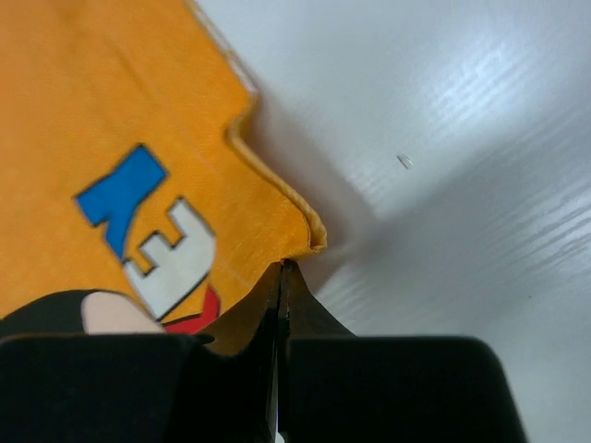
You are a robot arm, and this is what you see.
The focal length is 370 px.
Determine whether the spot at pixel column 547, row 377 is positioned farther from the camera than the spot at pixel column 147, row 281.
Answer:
no
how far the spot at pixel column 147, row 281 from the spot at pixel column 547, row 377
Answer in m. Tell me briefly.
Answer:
Approximately 0.202m.
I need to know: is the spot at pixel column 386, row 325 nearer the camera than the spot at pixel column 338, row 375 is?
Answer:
no
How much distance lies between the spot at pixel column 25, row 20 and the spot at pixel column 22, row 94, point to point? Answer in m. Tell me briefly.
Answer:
0.043m or so.
